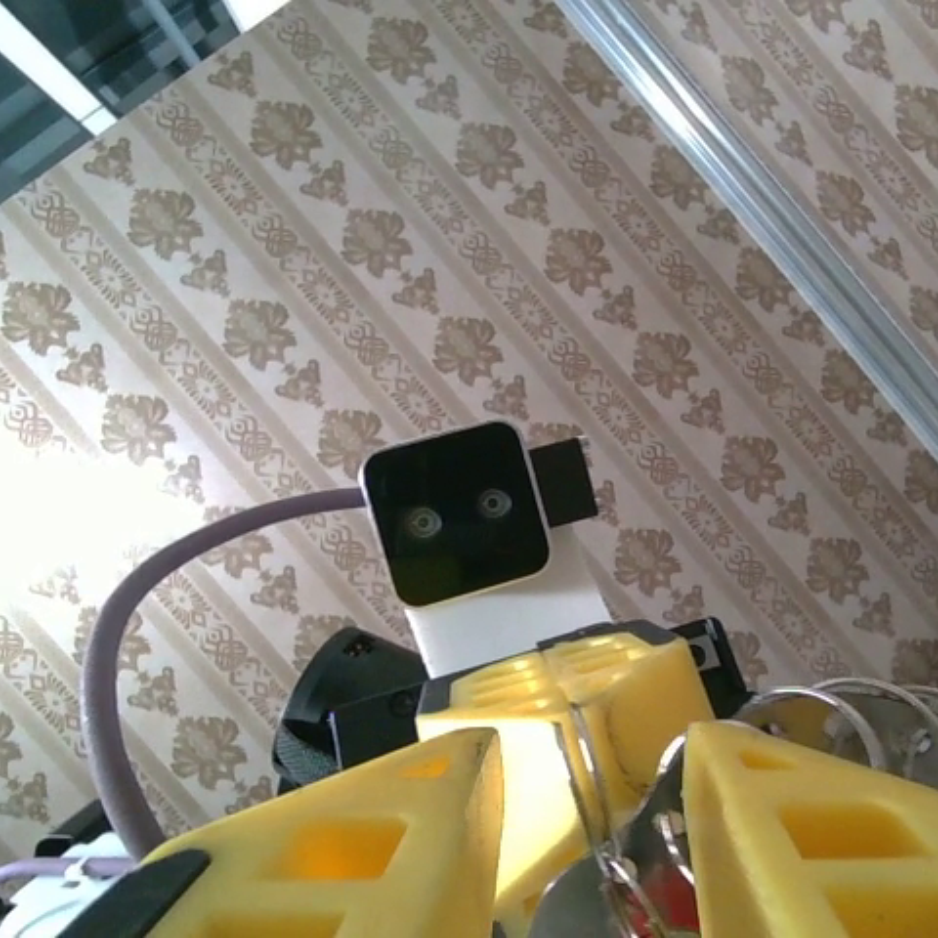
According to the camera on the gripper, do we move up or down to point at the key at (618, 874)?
Down.

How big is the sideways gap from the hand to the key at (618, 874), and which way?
Right: 0.3 centimetres.

